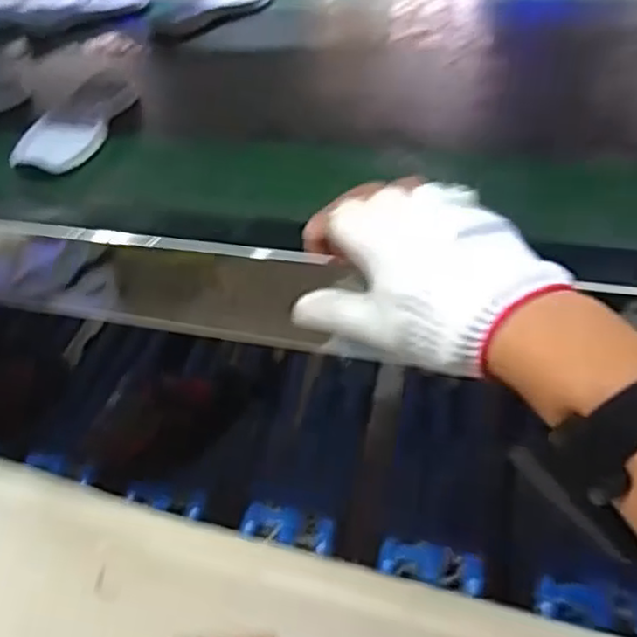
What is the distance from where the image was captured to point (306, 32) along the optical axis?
808 mm

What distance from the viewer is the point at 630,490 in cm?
32.9

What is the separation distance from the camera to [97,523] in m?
0.662

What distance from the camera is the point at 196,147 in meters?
0.641

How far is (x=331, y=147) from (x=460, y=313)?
304mm

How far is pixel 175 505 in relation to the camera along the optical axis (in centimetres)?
75.6

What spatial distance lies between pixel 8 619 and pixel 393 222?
1.559 feet

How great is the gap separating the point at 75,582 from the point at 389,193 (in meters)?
0.443

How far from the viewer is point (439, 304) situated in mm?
373

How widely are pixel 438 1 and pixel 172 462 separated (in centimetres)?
64.7

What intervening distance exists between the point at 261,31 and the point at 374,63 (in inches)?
7.52

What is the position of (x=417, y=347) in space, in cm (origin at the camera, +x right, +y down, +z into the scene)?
(4.9, 1.2, 38.8)

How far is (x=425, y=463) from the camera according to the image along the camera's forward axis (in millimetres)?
874

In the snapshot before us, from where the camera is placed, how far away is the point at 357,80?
70.5 cm

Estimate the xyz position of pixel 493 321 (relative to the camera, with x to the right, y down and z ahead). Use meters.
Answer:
(0.082, -0.002, 0.361)

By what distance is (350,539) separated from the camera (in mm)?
900

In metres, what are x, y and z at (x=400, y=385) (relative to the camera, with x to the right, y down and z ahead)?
(0.091, 0.076, 0.892)

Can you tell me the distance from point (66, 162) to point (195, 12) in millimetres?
422
